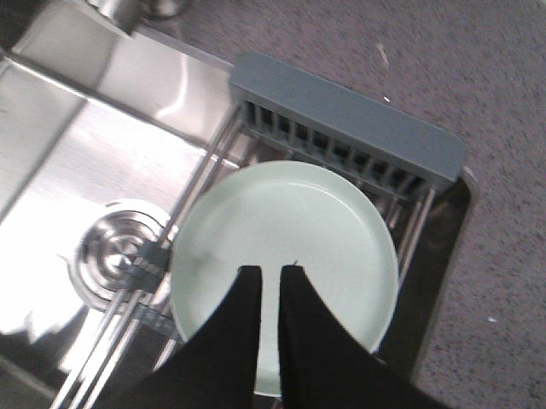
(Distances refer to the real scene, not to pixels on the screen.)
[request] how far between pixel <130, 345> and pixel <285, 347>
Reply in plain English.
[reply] Measured in 3D, the distance from pixel <130, 345> to pixel <285, 347> is 0.316 m.
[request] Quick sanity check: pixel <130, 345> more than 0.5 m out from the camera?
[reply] No.
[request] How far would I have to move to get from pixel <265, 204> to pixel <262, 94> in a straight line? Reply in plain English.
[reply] Taking depth into account, pixel <265, 204> and pixel <262, 94> are 0.099 m apart.
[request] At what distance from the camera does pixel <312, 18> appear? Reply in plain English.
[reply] The camera's distance to pixel <312, 18> comes out to 0.379 m.
